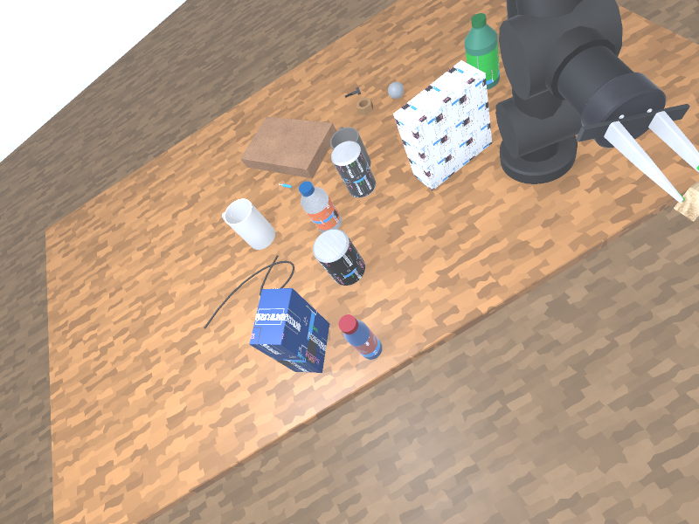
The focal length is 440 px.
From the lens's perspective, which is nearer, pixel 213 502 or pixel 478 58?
pixel 478 58

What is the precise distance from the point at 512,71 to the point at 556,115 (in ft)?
0.58

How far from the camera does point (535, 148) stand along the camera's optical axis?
0.81 m

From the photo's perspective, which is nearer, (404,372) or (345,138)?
(345,138)

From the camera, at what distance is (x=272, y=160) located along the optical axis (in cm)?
111.6

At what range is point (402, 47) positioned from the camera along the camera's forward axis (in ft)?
3.98

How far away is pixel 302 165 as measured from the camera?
1.07 m

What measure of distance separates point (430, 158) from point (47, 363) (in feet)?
6.85

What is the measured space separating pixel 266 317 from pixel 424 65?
2.648 ft

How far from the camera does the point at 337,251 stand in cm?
82.1

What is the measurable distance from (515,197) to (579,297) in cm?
70.6

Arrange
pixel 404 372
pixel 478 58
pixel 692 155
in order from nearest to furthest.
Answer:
pixel 692 155, pixel 478 58, pixel 404 372

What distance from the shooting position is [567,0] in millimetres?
547

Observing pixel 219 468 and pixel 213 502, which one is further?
pixel 213 502

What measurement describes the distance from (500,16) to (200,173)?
0.91m

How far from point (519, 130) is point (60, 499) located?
1.15m

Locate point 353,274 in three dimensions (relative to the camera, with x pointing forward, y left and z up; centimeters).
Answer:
(87.7, -0.8, -2.5)

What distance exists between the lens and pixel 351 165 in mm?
912

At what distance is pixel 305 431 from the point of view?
1.50 metres

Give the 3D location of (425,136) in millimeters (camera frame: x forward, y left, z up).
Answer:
(826, -142, 235)

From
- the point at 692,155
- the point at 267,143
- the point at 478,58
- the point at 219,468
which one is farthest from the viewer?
the point at 267,143

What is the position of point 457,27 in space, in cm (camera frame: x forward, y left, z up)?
(117.5, -28.7, 62.5)

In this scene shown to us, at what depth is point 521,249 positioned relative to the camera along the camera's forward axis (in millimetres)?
820
